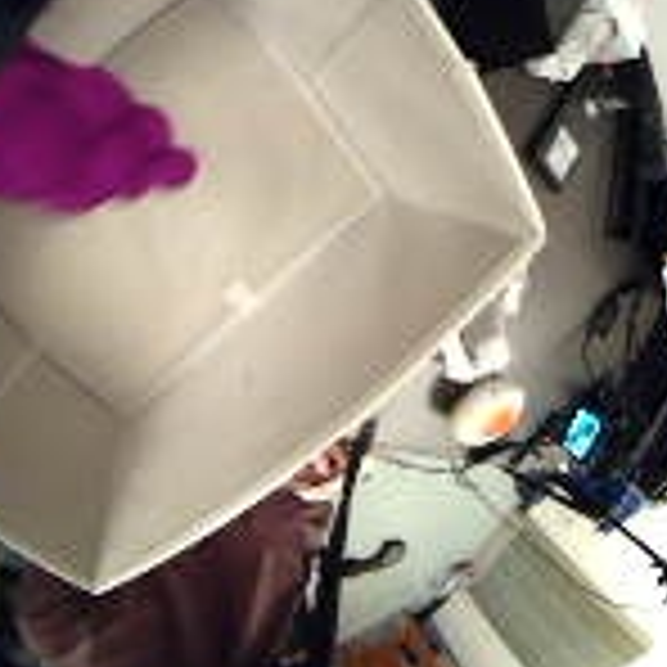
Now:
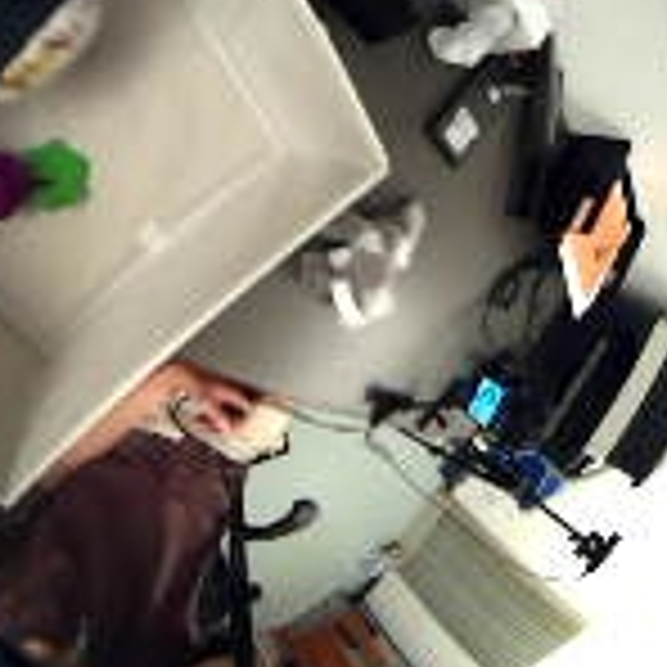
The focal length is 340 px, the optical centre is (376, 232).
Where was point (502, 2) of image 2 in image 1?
[599, 9]
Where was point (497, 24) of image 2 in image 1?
[595, 34]
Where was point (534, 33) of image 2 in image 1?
[631, 41]
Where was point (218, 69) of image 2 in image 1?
[305, 107]
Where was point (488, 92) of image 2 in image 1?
[586, 107]
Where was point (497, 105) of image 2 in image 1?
[595, 121]
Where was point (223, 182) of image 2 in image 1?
[318, 233]
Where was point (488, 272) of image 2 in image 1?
[588, 300]
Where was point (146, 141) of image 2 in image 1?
[229, 194]
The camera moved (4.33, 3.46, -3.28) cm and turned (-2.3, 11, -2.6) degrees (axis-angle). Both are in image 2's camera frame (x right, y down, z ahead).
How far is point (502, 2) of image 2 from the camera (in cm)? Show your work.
Same point in image 1: (599, 9)
Lens distortion: too large to triangulate
Estimated depth: about 35.7 cm
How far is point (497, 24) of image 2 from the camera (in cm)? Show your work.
Same point in image 1: (595, 34)
Lens distortion: too large to triangulate
Estimated depth: about 38.4 cm
